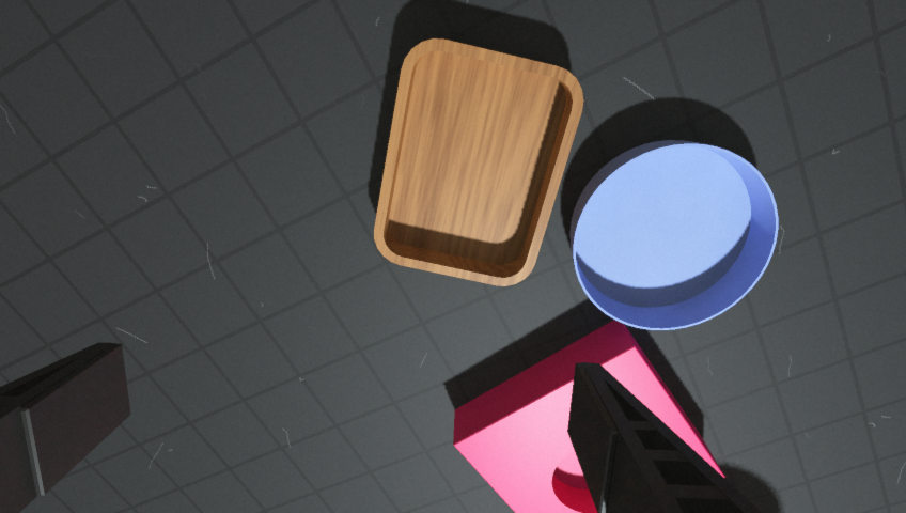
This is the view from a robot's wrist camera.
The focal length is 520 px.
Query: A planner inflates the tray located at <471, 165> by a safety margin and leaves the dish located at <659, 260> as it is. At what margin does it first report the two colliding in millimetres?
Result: 13 millimeters
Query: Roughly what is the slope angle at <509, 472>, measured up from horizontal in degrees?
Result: 0°
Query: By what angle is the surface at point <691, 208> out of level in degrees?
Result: 0°
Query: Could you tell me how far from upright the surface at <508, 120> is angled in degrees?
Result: 90°
